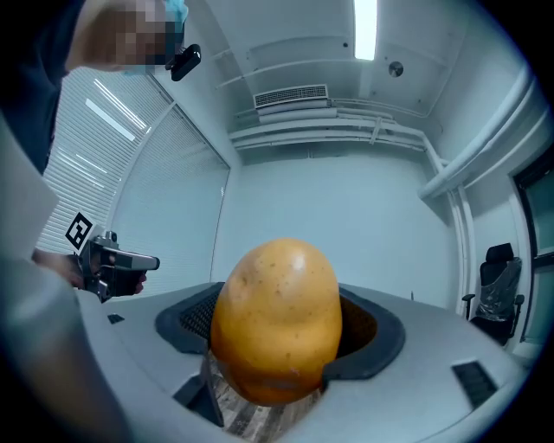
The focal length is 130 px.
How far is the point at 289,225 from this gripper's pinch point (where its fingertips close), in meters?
1.590

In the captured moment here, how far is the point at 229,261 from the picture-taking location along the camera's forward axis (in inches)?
67.72

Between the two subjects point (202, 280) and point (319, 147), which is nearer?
point (202, 280)

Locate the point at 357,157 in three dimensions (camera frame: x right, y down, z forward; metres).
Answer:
(1.264, -0.973, 1.741)

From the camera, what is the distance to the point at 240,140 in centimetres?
182.3

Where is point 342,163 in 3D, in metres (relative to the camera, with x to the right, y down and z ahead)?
(0.985, -0.835, 1.767)

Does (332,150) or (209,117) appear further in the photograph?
(332,150)

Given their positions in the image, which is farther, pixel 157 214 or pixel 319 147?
pixel 319 147

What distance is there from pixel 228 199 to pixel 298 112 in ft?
5.019

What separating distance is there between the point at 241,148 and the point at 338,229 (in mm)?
1881

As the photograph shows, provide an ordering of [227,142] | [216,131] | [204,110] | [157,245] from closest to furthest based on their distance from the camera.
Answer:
[157,245] < [204,110] < [216,131] < [227,142]

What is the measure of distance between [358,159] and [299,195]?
1.122m

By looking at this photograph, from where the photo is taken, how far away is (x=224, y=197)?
173.2 cm

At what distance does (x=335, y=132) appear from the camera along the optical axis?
152.3 cm

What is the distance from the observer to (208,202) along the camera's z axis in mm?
1465

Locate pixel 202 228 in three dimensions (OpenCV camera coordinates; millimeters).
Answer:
(-853, 110, 1373)

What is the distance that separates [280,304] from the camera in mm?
59

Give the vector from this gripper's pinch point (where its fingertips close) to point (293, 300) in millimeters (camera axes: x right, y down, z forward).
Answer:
(15, -12, -46)

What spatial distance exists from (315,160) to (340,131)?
566 mm

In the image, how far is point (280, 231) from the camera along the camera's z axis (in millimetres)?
1692

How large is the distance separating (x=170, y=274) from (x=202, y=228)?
1.969 ft

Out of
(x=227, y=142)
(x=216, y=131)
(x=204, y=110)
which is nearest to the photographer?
(x=204, y=110)

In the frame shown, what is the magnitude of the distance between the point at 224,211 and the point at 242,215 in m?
0.276

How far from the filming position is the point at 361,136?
1.464 m

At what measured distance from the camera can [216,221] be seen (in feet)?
5.283

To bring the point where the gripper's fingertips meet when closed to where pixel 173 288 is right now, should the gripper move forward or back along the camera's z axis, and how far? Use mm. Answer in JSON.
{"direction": "forward", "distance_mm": 844}

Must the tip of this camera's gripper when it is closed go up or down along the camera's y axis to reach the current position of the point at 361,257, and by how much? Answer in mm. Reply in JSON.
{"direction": "down", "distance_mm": 399}
